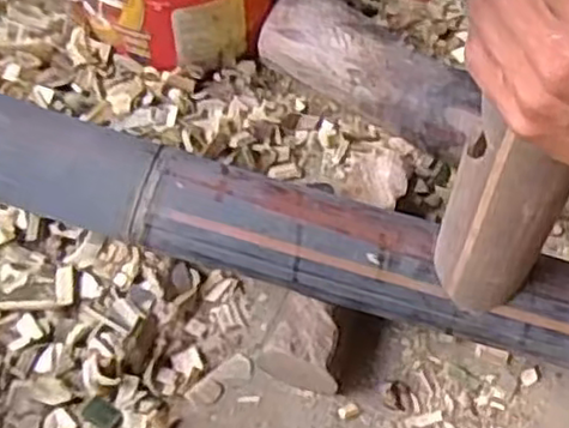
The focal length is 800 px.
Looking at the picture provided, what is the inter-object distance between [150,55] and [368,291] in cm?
26.5

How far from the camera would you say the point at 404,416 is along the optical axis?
47.8cm

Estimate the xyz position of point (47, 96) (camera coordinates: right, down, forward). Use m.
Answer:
(-0.172, -0.086, 0.600)

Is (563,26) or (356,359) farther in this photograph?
(356,359)

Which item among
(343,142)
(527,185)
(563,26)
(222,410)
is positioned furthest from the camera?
(343,142)

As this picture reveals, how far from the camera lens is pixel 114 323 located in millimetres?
498

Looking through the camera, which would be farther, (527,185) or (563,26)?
(527,185)

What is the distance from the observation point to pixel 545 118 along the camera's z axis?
0.278 metres

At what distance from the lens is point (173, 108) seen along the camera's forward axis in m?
0.592

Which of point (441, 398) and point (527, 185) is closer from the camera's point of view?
point (527, 185)

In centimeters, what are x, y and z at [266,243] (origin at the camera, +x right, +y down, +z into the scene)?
(-1.0, 1.7, 45.4)

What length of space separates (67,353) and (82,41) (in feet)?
0.807

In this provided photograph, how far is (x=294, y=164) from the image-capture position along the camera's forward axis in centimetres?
58.0

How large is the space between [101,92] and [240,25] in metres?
0.114

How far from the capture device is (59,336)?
49.8 centimetres

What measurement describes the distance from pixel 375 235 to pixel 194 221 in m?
0.102

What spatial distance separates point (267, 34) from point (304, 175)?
10.8 cm

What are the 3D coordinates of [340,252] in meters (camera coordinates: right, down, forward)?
(0.032, 0.021, 0.449)

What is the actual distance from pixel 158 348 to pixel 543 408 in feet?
0.777

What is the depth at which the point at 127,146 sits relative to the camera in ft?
1.533

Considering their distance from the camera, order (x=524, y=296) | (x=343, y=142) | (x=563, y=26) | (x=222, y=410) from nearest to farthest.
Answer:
(x=563, y=26), (x=524, y=296), (x=222, y=410), (x=343, y=142)

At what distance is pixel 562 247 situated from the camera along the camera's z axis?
541 mm

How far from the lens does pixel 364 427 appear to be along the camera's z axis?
477 millimetres
